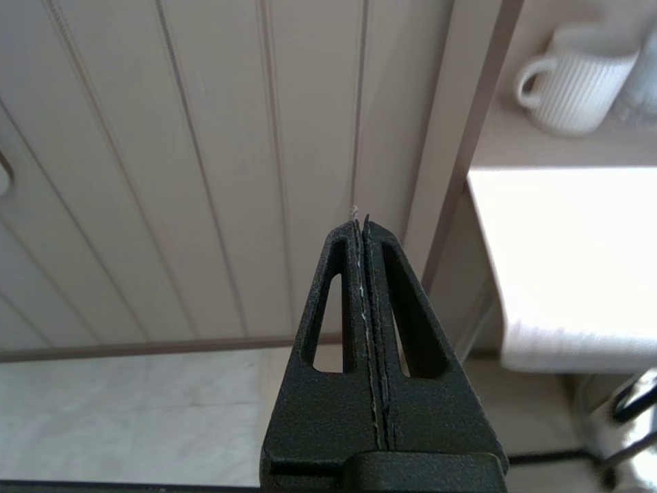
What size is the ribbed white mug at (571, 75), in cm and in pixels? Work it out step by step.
Real size ≈ 13.6 cm
Opposite edges: (542, 129), (600, 25)
Size in the image = √((600 − 542)² + (129 − 25)²) = 119 px
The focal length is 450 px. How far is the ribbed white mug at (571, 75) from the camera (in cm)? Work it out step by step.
Depth = focal length × real size ÷ size in the image = 450 × 13.6 ÷ 119 = 51.4 cm
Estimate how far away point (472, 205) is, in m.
0.486
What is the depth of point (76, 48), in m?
0.587
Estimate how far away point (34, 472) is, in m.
1.062
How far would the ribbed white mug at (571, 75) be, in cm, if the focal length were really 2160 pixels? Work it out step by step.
Depth = focal length × real size ÷ size in the image = 2160 × 13.6 ÷ 119 = 246.9 cm
